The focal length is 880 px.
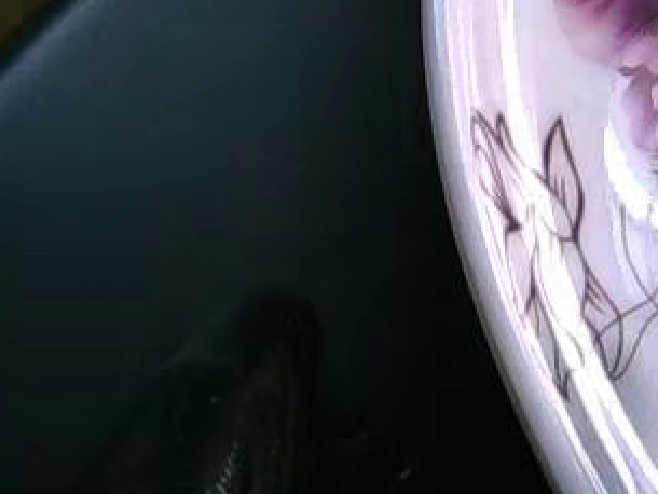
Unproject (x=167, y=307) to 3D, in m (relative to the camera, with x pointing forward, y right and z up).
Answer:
(0.114, -0.020, -0.008)

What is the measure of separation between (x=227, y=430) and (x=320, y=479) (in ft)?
0.106

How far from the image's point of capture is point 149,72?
124 millimetres

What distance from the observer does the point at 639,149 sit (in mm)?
116

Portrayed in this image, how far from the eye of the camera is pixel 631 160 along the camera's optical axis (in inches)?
4.52

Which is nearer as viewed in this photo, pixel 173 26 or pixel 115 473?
pixel 115 473

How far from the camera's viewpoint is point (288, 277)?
11.4 centimetres

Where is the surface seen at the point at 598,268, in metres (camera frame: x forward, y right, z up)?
(0.106, 0.034, -0.003)

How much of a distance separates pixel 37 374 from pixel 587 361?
6.6 cm

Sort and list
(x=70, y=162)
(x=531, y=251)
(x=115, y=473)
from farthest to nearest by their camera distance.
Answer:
(x=70, y=162)
(x=531, y=251)
(x=115, y=473)

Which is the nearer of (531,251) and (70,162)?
(531,251)

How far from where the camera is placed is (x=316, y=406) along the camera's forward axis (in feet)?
0.337

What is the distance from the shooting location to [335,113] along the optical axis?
0.121 m

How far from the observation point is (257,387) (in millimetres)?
78

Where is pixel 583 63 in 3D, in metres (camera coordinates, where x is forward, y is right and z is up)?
(0.114, 0.034, 0.025)

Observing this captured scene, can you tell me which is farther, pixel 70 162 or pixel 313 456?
pixel 70 162

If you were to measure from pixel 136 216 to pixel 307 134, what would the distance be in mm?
25

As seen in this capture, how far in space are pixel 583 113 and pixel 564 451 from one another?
1.80 inches

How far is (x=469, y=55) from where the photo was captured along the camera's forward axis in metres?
0.102

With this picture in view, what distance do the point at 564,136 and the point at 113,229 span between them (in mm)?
59

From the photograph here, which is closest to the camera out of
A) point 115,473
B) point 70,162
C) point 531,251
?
point 115,473

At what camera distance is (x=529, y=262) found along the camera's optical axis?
0.321 ft

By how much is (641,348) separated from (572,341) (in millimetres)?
13
